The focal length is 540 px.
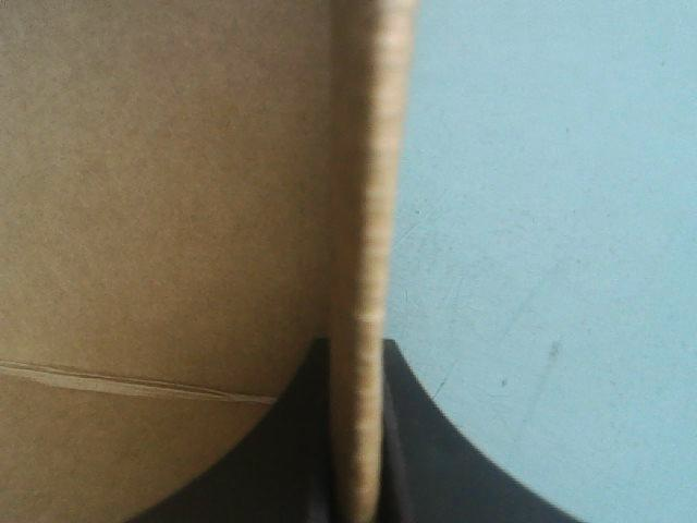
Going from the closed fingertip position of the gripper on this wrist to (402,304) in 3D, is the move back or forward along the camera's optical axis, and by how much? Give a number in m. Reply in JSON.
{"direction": "forward", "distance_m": 0.213}

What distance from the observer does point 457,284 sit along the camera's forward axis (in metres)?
0.339

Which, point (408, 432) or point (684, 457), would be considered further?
point (684, 457)

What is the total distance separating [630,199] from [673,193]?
1.18 inches

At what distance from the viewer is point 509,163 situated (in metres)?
0.355

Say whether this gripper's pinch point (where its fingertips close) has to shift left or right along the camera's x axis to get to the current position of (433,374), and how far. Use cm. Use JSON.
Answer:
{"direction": "right", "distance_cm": 5.1}

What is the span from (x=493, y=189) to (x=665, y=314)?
0.132 m

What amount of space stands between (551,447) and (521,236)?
127 mm

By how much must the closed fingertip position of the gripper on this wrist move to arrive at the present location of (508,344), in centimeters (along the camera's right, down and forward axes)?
(9.8, 3.5, 21.1)

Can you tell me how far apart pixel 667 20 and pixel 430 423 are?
0.404 m

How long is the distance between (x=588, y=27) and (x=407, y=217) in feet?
0.610

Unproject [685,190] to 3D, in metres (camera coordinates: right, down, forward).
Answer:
(0.223, -0.030, 0.358)

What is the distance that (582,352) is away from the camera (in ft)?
1.096

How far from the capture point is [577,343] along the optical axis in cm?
33.5

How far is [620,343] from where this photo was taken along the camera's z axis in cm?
33.6

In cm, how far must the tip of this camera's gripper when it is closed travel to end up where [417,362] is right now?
21.5

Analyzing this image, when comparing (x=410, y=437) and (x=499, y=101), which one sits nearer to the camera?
(x=410, y=437)

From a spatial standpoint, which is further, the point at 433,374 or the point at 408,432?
the point at 433,374

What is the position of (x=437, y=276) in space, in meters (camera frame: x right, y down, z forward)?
(0.057, 0.025, 0.340)

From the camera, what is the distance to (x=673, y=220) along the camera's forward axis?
1.159 ft

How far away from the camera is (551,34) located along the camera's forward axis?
14.70 inches

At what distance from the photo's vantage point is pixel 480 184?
35.2 cm

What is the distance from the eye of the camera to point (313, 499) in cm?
6.4

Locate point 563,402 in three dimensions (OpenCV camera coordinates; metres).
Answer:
(0.131, 0.101, 0.328)
